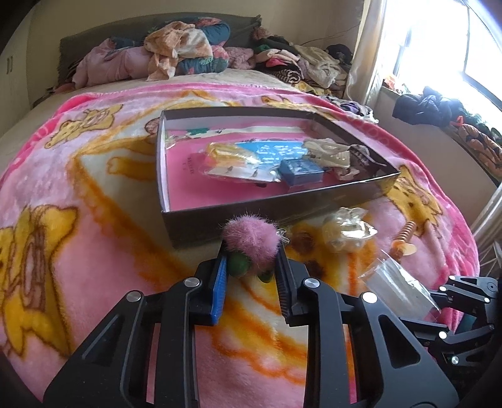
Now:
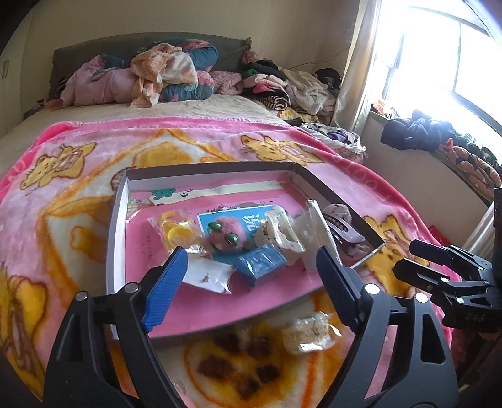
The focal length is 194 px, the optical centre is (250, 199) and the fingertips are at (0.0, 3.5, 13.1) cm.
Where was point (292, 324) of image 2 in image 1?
[331, 218]
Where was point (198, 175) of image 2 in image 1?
[229, 117]
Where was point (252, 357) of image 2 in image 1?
[297, 251]
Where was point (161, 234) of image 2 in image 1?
[205, 153]
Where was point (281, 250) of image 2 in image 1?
[316, 162]
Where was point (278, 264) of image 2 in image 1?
[315, 170]
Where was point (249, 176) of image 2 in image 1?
[275, 120]
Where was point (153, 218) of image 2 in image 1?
[192, 147]
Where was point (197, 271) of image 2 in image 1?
[244, 171]
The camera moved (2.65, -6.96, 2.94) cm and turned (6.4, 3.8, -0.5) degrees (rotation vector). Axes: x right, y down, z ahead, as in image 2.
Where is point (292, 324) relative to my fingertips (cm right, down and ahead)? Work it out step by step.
Same point in image 1: (331, 218)
Lens distortion: too large to triangulate
Estimated depth ≈ 13.4 cm
Right of the camera ≈ 3.5 cm
Down from the camera ≈ 10.4 cm
Offset = (right, down, depth) - fingertips = (3.5, 10.4, 13.4) - (0.0, 3.5, 13.1) = (3.5, 6.9, 0.3) cm
Between the fingers? no
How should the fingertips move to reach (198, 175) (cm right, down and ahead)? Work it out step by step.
Same point in image 1: (229, 117)
Lens distortion: too large to triangulate
Estimated depth ≈ 29.2 cm
Right of the camera ≈ -8.1 cm
Down from the camera ≈ -3.7 cm
Offset = (right, down, depth) - fingertips = (-8.1, -3.7, 29.2) - (0.0, 3.5, 13.1) = (-8.1, -7.2, 16.1) cm
Between the fingers? no
